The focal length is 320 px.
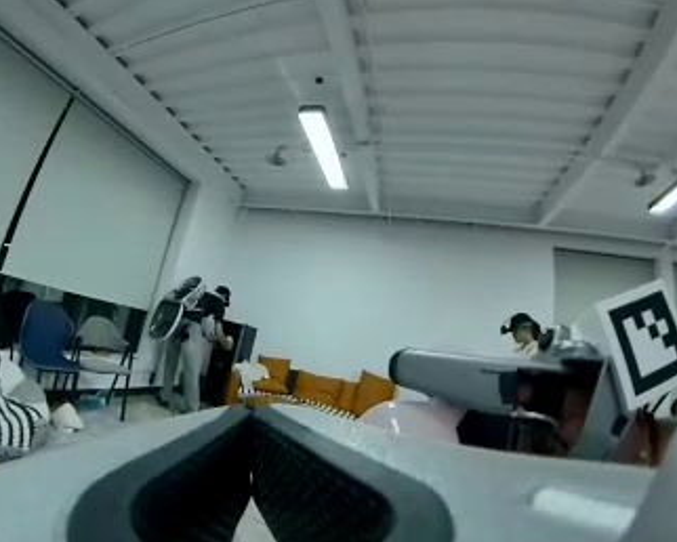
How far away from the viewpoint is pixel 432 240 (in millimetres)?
4134

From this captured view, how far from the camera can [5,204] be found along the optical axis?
1.461 m

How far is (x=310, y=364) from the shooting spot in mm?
3915

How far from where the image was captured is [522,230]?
4.006 metres

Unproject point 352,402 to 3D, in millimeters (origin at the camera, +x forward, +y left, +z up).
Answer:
(3579, -196, -1497)

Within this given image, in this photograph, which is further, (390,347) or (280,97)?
(390,347)

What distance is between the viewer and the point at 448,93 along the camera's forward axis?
2.245 metres

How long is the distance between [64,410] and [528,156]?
441.5 centimetres

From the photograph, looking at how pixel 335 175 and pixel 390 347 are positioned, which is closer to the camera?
pixel 335 175

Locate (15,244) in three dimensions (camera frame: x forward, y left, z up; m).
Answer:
(1.600, 2.413, 0.164)

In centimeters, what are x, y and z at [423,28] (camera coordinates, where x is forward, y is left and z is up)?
(170.9, -61.3, 147.9)

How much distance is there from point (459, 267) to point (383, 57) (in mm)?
2722

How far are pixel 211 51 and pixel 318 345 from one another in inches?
133.20

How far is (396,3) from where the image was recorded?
5.086 ft

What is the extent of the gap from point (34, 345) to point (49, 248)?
833 millimetres

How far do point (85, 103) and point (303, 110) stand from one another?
1994mm

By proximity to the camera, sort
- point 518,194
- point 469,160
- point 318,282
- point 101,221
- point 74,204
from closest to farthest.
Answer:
point 74,204
point 101,221
point 469,160
point 518,194
point 318,282

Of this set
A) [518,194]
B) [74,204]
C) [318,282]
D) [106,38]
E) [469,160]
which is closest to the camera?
[106,38]

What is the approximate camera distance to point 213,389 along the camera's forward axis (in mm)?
3443

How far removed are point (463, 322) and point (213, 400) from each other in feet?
10.060

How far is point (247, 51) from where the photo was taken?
195.5 cm

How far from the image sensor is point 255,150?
3331mm

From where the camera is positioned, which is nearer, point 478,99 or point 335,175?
point 478,99
